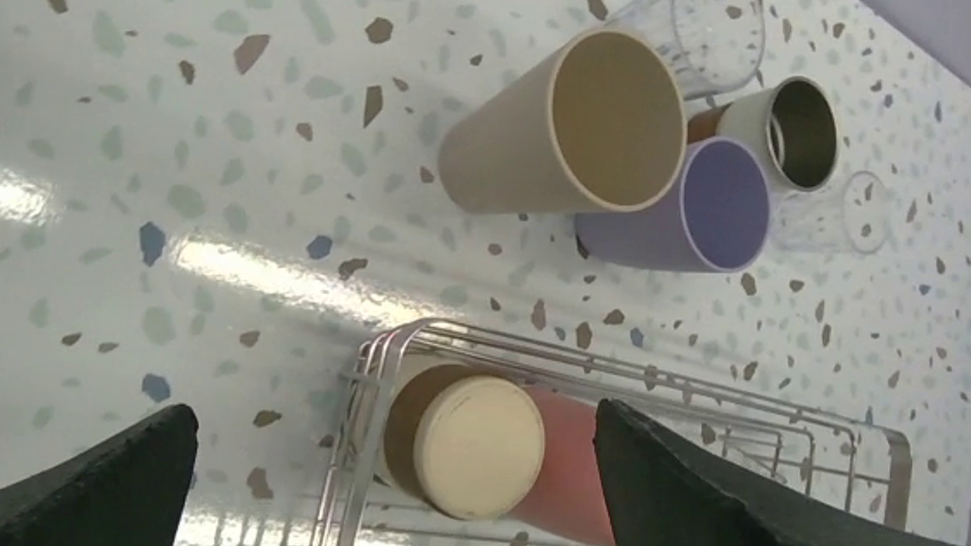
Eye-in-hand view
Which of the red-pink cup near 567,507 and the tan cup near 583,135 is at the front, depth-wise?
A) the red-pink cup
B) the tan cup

A)

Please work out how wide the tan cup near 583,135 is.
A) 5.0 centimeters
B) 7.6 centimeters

B)

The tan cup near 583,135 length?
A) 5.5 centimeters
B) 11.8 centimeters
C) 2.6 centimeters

B)

